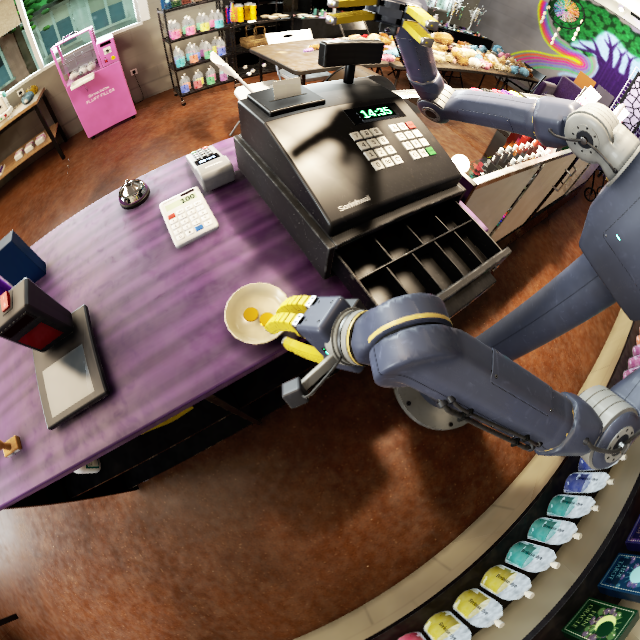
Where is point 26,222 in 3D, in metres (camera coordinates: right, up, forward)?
(-2.675, 0.889, 1.703)

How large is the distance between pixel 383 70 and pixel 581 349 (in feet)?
13.251

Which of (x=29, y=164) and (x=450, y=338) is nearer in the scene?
(x=450, y=338)

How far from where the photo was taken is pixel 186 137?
6.967 ft

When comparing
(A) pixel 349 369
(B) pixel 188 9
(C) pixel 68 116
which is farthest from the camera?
(C) pixel 68 116

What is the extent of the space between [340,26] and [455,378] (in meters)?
3.626

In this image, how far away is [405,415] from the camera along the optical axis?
135.3 cm

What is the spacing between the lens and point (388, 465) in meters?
1.254

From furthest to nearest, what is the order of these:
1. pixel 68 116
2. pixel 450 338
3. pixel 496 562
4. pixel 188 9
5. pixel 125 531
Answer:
1. pixel 68 116
2. pixel 188 9
3. pixel 125 531
4. pixel 496 562
5. pixel 450 338

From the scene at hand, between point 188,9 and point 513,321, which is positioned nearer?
point 513,321

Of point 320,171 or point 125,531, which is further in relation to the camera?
point 125,531

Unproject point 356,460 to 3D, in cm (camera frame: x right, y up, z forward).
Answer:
(16.5, -63.7, 125.7)

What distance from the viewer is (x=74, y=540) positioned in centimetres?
91.0

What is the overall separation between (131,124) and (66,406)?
3279 millimetres

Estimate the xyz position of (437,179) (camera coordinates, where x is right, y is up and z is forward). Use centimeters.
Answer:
(22.5, 26.9, 50.3)

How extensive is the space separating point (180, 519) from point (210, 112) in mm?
3221

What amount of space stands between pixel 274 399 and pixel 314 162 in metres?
1.018

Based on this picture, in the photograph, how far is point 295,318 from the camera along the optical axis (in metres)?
0.367

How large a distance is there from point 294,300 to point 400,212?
26.2 cm

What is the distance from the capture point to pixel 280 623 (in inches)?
35.03

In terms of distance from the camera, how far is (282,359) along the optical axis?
89.2 centimetres

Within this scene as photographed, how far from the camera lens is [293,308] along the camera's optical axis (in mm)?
404

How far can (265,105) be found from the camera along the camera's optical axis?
0.445m
